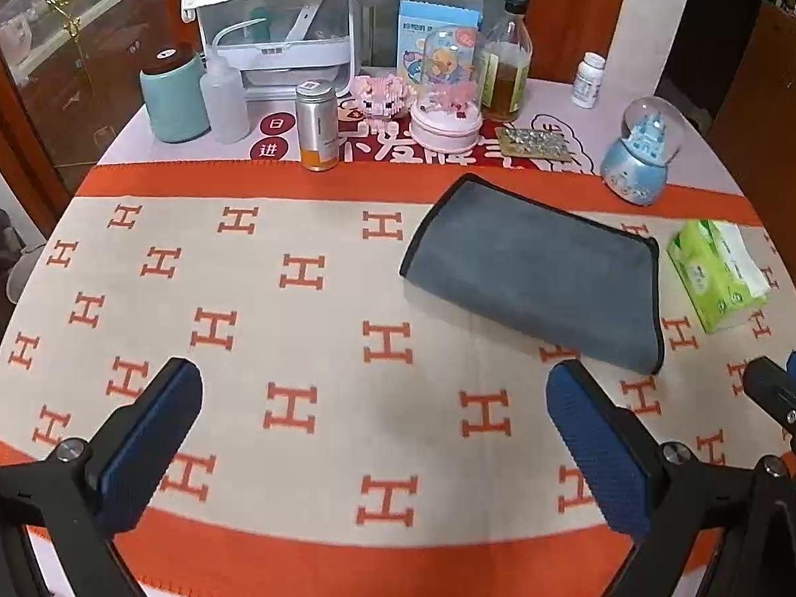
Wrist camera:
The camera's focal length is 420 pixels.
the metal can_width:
5 centimeters
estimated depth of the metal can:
47 centimeters
